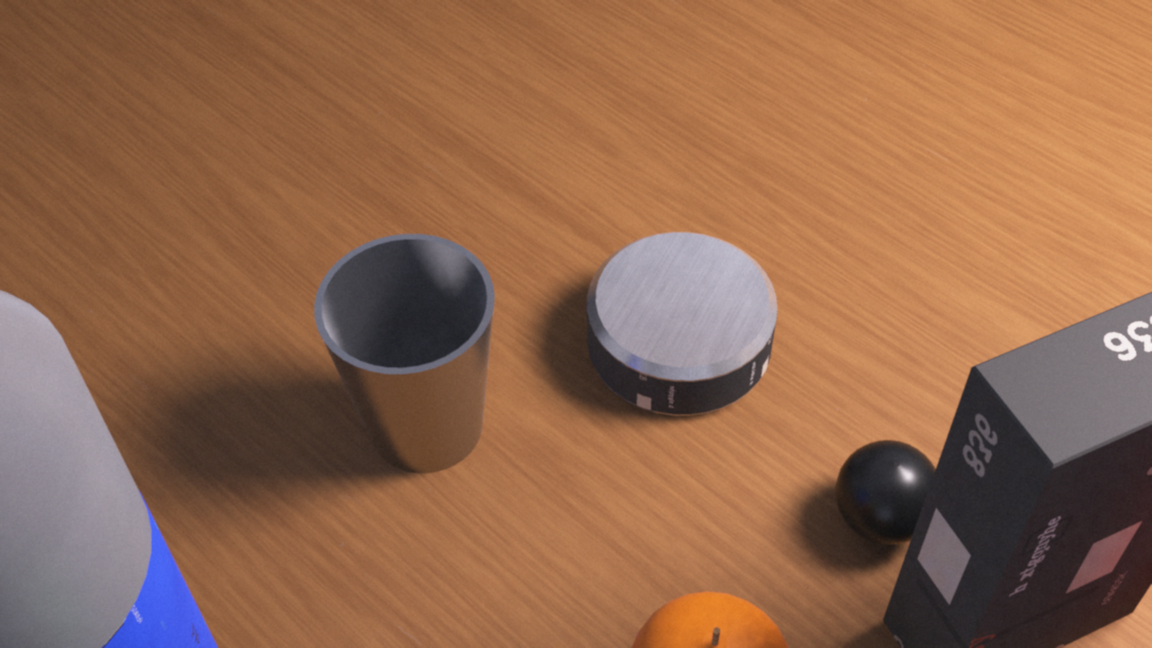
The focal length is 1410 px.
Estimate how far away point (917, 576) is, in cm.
52.1
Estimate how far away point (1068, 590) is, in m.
0.504
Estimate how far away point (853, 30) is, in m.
0.786
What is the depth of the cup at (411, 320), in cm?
61.9
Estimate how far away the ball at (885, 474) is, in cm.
56.7
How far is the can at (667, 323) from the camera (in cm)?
62.3
